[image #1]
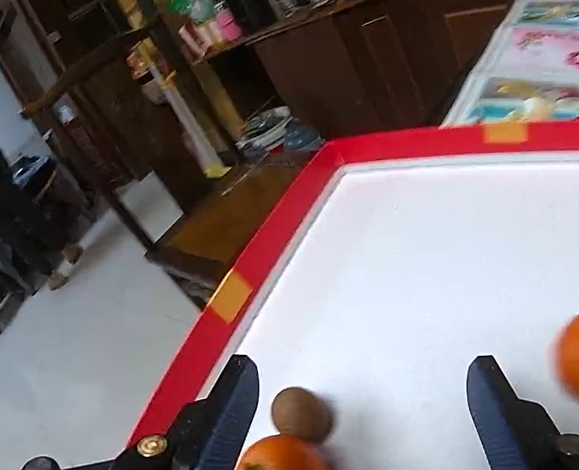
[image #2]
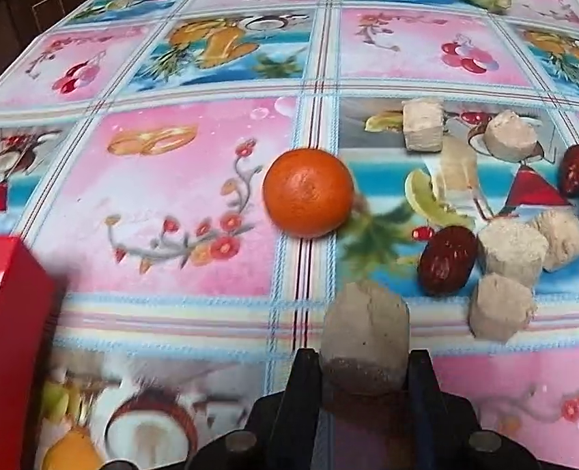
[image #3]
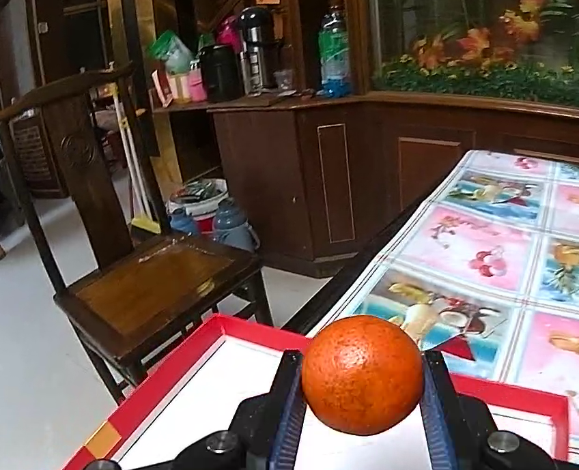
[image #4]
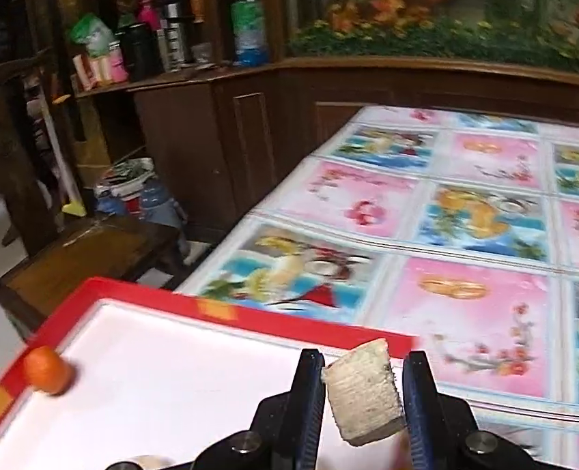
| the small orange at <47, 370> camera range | 0.246 m |
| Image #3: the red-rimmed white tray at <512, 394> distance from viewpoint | 0.219 m |
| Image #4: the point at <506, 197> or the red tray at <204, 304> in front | the red tray at <204, 304> |
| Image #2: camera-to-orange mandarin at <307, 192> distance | 0.146 m |
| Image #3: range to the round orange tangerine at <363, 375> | 0.097 m |
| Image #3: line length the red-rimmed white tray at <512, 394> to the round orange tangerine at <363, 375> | 0.180 m |
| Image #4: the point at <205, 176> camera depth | 1.659 m |
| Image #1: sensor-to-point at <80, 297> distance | 2.378 m |
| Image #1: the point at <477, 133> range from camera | 0.232 m |
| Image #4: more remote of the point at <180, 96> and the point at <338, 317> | the point at <180, 96> |
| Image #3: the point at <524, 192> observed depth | 0.524 m |
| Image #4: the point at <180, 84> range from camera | 1.476 m |
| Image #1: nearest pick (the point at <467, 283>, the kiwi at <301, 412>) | the kiwi at <301, 412> |
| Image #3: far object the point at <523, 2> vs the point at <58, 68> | the point at <58, 68> |
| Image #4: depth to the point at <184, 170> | 1.692 m |
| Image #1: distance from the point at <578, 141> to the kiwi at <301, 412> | 0.208 m |
